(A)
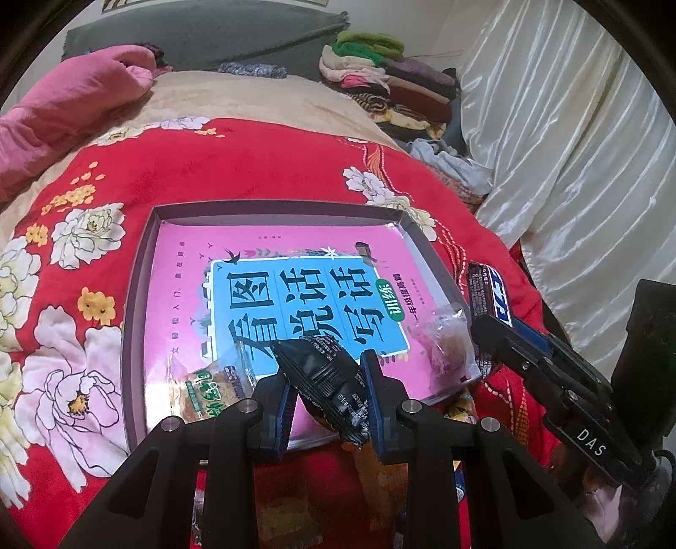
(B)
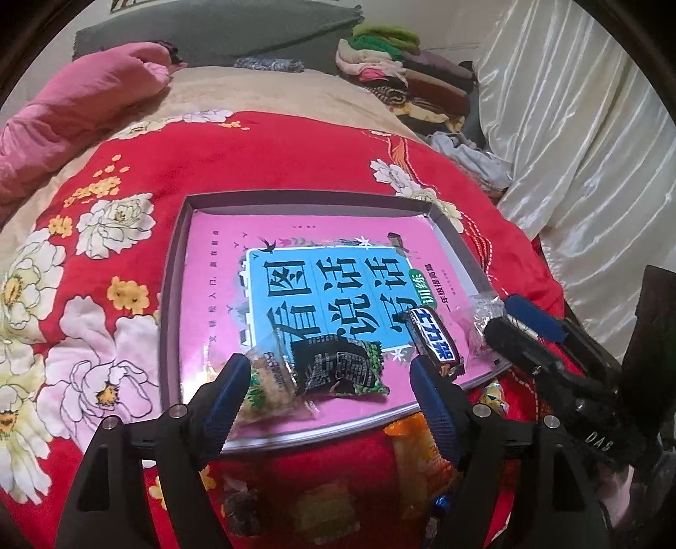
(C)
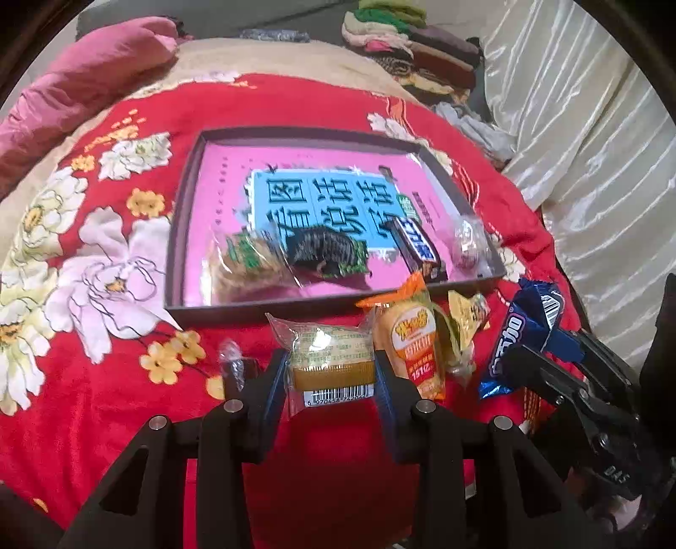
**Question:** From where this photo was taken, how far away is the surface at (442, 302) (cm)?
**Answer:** Around 21.9 cm

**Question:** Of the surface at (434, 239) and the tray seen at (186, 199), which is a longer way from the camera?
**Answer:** The surface at (434, 239)

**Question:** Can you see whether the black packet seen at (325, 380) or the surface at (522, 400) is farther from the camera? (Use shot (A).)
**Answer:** The surface at (522, 400)

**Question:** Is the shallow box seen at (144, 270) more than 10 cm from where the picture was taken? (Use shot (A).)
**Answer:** Yes

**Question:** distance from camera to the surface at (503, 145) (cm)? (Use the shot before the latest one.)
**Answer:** Around 124.8 cm

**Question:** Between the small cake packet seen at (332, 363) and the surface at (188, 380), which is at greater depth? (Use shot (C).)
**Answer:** The surface at (188, 380)

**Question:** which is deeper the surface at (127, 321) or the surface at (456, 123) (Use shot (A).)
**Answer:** The surface at (456, 123)

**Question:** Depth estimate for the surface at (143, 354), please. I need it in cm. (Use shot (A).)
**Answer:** Around 15.2 cm

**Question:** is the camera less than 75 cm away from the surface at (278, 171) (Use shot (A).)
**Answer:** Yes

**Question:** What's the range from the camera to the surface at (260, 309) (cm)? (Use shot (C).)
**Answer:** Around 15.8 cm

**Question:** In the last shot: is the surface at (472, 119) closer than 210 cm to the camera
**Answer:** Yes

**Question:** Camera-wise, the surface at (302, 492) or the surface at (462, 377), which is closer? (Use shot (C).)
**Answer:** The surface at (302, 492)

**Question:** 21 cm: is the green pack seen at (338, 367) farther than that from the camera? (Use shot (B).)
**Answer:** No

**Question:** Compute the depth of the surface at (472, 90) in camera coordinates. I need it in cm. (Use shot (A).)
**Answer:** Around 118.2 cm

